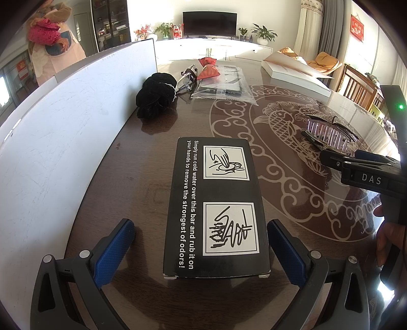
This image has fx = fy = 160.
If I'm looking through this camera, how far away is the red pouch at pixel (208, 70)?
239 millimeters
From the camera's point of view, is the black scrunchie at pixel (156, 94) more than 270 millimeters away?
No
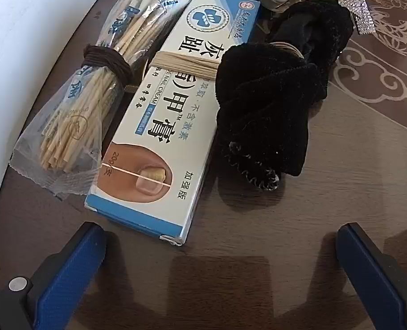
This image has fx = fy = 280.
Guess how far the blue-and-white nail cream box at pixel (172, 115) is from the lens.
113 millimeters
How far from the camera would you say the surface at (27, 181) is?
131 millimeters
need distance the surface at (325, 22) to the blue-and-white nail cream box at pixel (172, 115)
91 millimeters
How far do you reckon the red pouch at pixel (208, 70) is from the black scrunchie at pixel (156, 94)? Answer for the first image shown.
126 millimeters
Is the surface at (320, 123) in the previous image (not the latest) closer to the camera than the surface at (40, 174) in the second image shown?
No
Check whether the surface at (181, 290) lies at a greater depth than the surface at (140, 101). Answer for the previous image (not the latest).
No
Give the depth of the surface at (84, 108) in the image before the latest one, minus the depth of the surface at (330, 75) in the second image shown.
-39 millimeters
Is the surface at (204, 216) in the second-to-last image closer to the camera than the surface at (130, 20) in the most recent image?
Yes
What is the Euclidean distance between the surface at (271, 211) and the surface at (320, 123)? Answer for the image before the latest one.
142 millimeters
